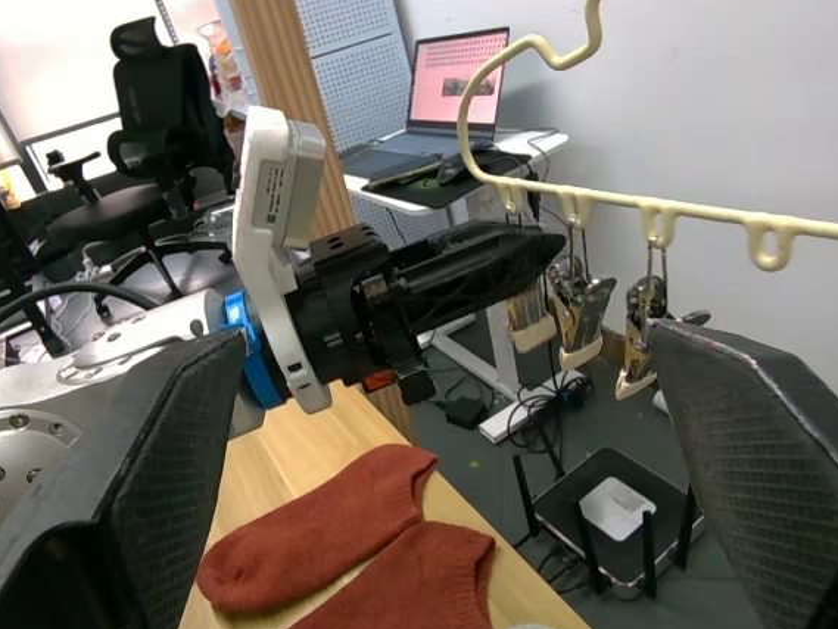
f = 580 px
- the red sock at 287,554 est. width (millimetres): 66
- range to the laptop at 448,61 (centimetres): 137
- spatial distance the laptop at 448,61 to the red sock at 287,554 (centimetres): 121
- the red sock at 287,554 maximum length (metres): 0.18
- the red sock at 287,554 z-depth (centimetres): 41
